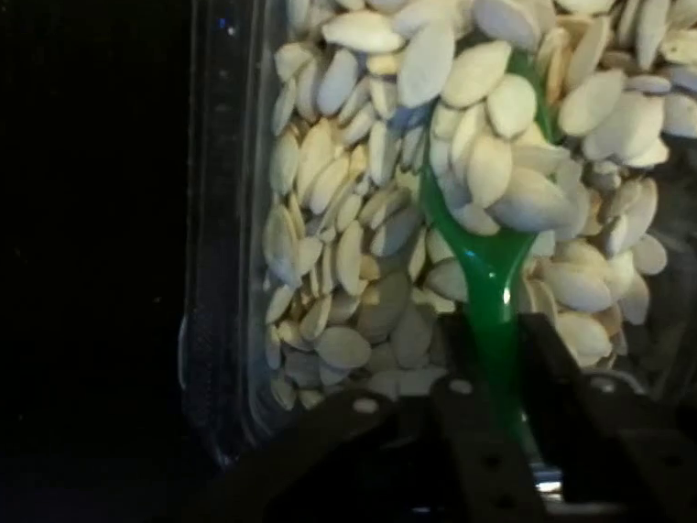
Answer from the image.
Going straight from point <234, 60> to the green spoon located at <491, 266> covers 0.102m.
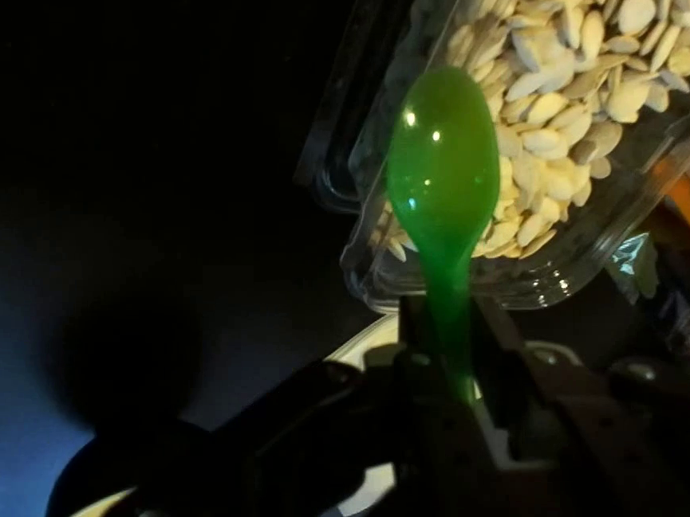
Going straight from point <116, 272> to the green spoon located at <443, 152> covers 0.192m.
